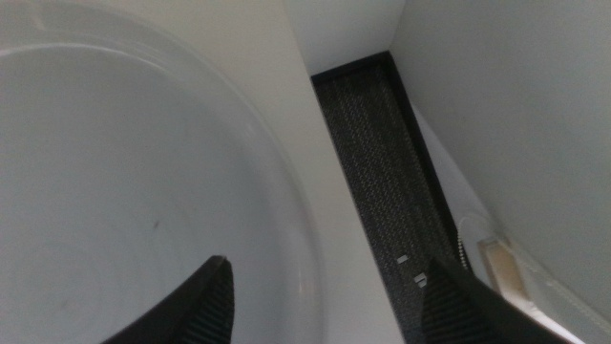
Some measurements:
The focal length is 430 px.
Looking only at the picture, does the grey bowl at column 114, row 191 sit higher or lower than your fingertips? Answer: higher
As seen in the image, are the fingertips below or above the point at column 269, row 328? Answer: above
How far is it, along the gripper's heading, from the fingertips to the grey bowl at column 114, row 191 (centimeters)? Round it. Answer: 5 centimeters
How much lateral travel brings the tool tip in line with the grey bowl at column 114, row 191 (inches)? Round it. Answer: 3 inches to the left
